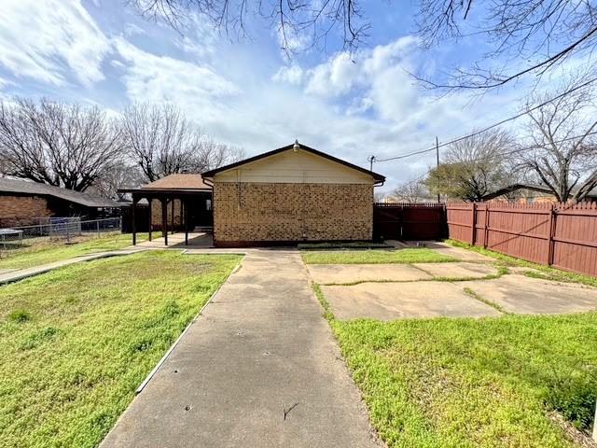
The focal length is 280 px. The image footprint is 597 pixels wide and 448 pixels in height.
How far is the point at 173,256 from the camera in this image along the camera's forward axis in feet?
32.9

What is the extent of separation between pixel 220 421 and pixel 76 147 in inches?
1398

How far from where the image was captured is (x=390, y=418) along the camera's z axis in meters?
2.25

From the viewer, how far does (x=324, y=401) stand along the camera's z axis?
2496 millimetres

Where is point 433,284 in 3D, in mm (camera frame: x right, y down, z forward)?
(3050, 1361, 6441)

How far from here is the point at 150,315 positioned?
4453mm

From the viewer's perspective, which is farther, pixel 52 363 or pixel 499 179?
pixel 499 179

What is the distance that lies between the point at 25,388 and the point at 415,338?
423 centimetres

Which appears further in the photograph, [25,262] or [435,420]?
[25,262]

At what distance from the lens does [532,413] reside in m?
2.31

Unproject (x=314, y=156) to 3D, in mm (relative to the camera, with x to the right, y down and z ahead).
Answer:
(706, -2925, 12312)

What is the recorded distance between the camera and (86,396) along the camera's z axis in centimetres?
261

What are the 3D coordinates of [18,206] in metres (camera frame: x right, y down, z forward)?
(-20.14, -1.24, 20.45)

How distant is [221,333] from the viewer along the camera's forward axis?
153 inches

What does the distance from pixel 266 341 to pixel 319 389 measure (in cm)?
118

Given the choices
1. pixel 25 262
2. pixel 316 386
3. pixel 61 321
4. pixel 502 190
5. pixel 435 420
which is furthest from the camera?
pixel 502 190

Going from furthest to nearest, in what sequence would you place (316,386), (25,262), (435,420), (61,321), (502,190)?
(502,190) > (25,262) > (61,321) > (316,386) > (435,420)

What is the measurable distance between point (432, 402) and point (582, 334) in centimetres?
300

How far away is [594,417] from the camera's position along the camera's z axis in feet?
7.22

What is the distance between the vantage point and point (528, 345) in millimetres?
3475

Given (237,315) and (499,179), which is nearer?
(237,315)

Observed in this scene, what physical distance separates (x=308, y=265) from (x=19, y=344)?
6.21 m

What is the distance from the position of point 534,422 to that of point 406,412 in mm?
959
